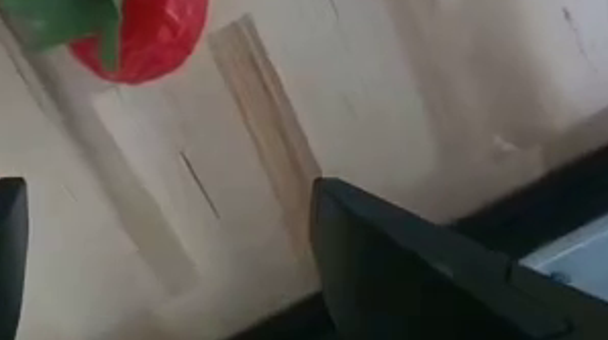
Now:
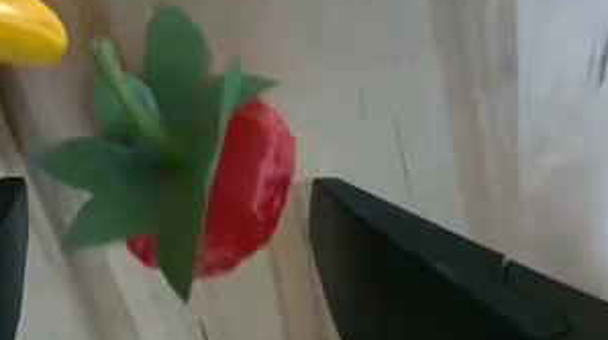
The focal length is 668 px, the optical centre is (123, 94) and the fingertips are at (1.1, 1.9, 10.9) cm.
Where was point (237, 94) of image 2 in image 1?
out of view
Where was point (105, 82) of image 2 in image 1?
out of view
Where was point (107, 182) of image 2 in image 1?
[55, 11]
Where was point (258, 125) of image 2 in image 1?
out of view
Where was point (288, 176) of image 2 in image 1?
out of view
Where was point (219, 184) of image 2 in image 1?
out of view
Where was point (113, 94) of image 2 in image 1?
out of view
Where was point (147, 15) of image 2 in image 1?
out of view
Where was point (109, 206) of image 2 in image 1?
[57, 27]
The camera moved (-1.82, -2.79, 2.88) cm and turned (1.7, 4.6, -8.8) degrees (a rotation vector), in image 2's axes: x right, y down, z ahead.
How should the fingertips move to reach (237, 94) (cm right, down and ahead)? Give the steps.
In image 1: out of view, so can't triangulate
Estimated depth ≈ 10.3 cm
Right of the camera = (x − centre x) × depth / focal length = (237 − 123) × 10.3 / 668 = 1.8 cm
Down from the camera = (y − centre y) × depth / focal length = (94 − 94) × 10.3 / 668 = 0.0 cm
From the fingertips = (right, down, depth) − fingertips = (1.8, 0.0, 10.3) − (1.1, 1.9, 10.9) = (0.7, -1.9, -0.6) cm
Between the fingers? no
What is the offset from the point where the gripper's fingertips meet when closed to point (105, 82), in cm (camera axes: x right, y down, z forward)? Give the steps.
In image 1: out of view, so can't triangulate
Estimated depth ≈ 10.8 cm
Right of the camera = (x − centre x) × depth / focal length = (105 − 123) × 10.8 / 668 = -0.3 cm
Down from the camera = (y − centre y) × depth / focal length = (82 − 94) × 10.8 / 668 = -0.2 cm
From the fingertips = (right, down, depth) − fingertips = (-0.3, -0.2, 10.8) − (1.1, 1.9, 10.9) = (-1.4, -2.1, -0.1) cm
Between the fingers? no
